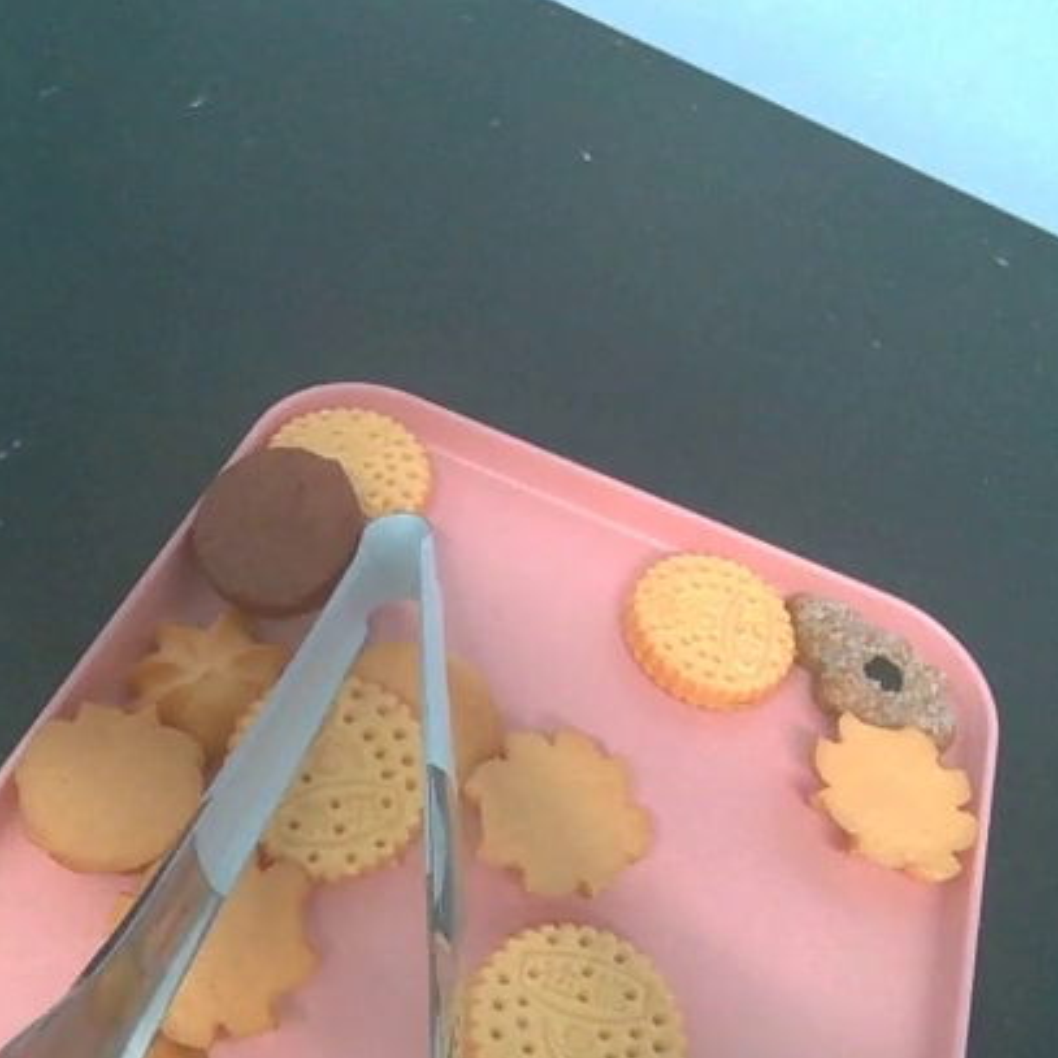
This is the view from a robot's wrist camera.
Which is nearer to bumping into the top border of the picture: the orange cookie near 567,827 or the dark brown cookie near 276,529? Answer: The dark brown cookie.
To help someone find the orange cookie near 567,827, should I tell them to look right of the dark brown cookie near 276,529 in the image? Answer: Yes.
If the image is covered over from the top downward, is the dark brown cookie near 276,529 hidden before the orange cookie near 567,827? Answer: Yes.
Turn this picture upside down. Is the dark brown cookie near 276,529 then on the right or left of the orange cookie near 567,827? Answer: Right.
